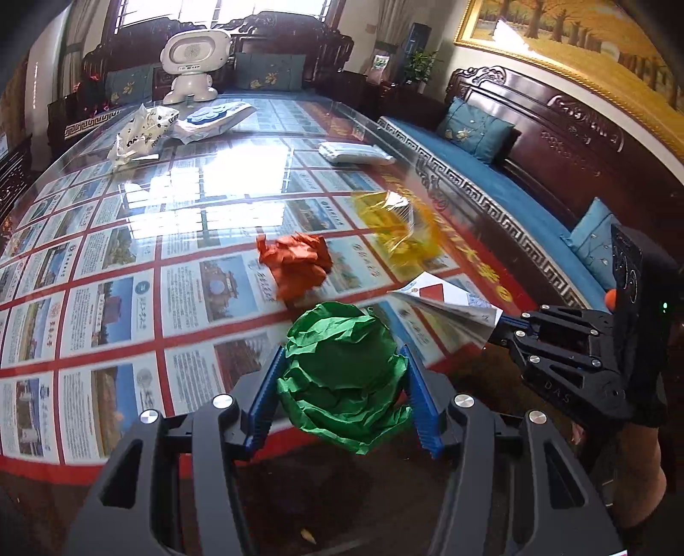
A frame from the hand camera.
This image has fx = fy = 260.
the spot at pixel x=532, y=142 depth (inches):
39.8
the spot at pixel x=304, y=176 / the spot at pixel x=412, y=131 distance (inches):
47.0
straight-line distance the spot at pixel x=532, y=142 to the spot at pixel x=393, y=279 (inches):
58.3
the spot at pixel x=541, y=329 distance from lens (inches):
6.3
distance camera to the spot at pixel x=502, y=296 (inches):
10.9
